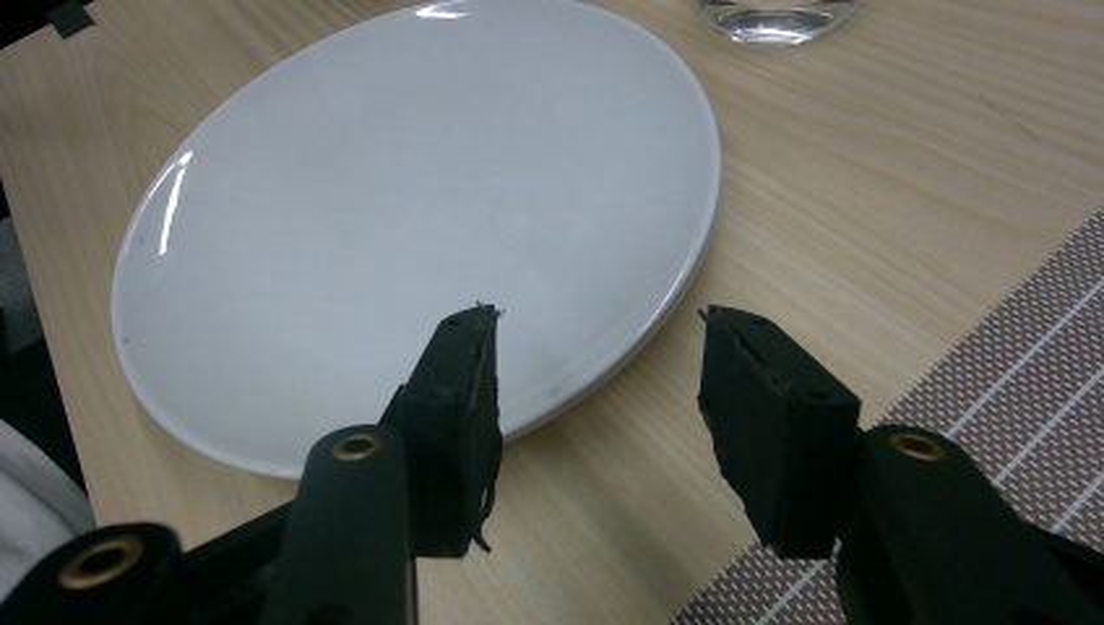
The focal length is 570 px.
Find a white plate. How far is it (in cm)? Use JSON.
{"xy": [464, 160], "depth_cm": 21.3}
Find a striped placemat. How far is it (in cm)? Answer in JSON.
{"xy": [1008, 397], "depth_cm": 13.8}
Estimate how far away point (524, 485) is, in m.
0.15
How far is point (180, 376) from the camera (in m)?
0.16
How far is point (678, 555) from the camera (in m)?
0.13
